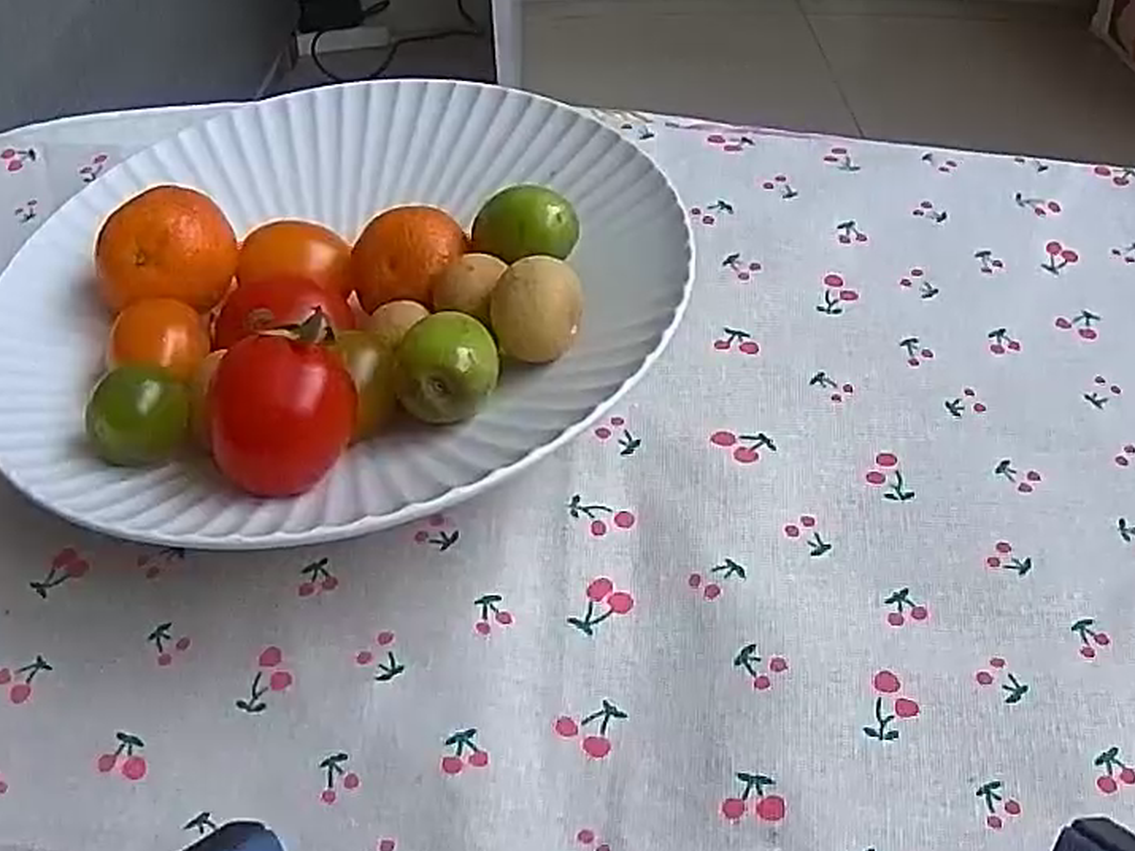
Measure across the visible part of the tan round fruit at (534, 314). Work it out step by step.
Actual size ≈ 2.8 cm
Endpoints: (534, 256), (534, 362)
Apparent size = 362 - 256 = 106 px
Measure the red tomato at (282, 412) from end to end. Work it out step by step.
Actual size ≈ 3.8 cm
Endpoints: (282, 334), (282, 496)
Apparent size = 496 - 334 = 162 px
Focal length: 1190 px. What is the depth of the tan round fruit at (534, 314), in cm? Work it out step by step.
Depth = focal length · actual size / apparent size = 1190 · 2.8 / 106 = 31.4 cm
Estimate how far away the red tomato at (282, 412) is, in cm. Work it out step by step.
Depth = focal length · actual size / apparent size = 1190 · 3.8 / 162 = 27.9 cm
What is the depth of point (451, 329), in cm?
28.6
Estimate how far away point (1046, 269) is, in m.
0.38
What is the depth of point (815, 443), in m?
0.33
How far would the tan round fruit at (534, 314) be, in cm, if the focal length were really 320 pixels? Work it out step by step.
Depth = focal length · actual size / apparent size = 320 · 2.8 / 106 = 8.5 cm
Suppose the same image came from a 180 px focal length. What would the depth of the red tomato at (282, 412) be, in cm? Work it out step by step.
Depth = focal length · actual size / apparent size = 180 · 3.8 / 162 = 4.2 cm
